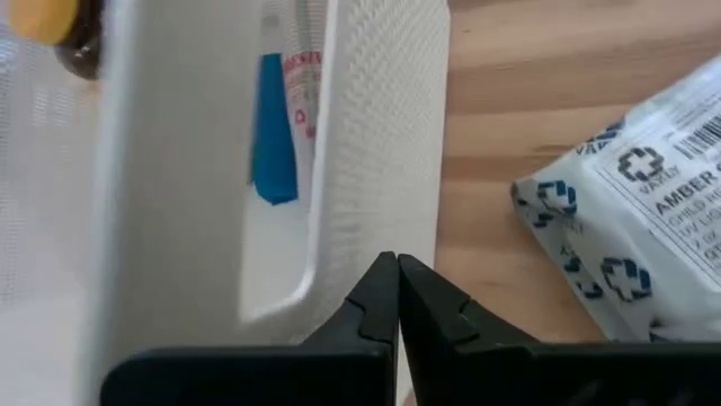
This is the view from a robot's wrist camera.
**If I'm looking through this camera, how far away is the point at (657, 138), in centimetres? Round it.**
17 centimetres

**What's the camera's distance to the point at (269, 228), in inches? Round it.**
11 inches

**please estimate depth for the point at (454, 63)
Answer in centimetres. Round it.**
24 centimetres

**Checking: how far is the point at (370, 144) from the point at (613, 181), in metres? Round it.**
0.12 metres

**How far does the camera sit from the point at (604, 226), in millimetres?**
172 millimetres

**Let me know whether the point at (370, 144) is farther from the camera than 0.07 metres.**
yes

